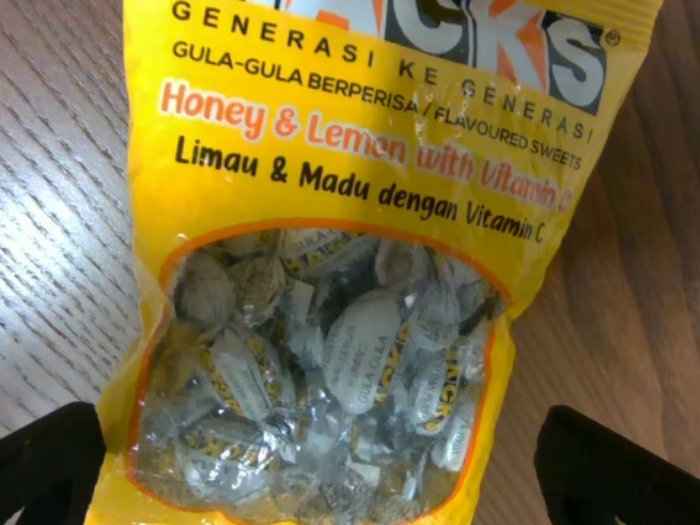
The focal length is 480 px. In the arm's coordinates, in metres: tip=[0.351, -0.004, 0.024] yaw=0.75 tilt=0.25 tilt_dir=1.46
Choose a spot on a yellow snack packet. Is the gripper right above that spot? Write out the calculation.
Yellow snack packet: at (368, 136)
Where the gripper would land: (307, 417)
Offset right in the image ≈ 0.011 m
Offset up in the image ≈ 0.057 m
Image right, in the arm's axes = (cos(yaw), sin(yaw)) = (cos(0.75), sin(0.75)) = (0.732, 0.682)
Image up, in the arm's axes = (-sin(yaw), cos(yaw)) = (-0.682, 0.732)
Move = offset right × image right + offset up × image up = 0.011 × (0.732, 0.682) + 0.057 × (-0.682, 0.732) = (-0.031, 0.049) m
New position = tip + move = (0.351, -0.004) + (-0.031, 0.049) = (0.320, 0.045) m
Distance to move = √((-0.031)² + 0.049²) = 0.058 m
Lined up (within 0.02 m)? 0.058 ≥ 0.02, so no
